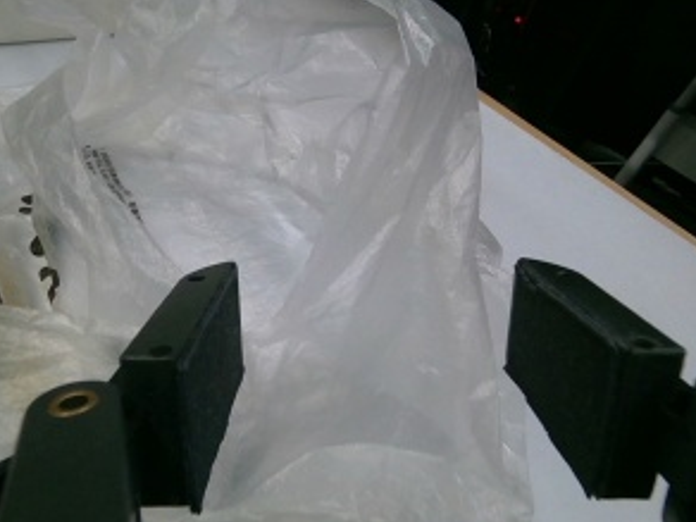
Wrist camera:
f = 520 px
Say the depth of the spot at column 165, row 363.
Measured from the camera, the spot at column 165, row 363 is 6.7 centimetres away.

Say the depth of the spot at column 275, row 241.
Measured from the camera, the spot at column 275, row 241 is 25.8 centimetres away.

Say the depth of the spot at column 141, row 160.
Measured from the camera, the spot at column 141, row 160 is 27.2 centimetres away.

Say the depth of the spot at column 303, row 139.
Measured from the camera, the spot at column 303, row 139 is 25.9 centimetres away.

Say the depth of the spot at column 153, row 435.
Measured from the camera, the spot at column 153, row 435 is 6.8 centimetres away.

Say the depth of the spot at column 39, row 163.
Measured from the camera, the spot at column 39, row 163 is 15.7 centimetres away.

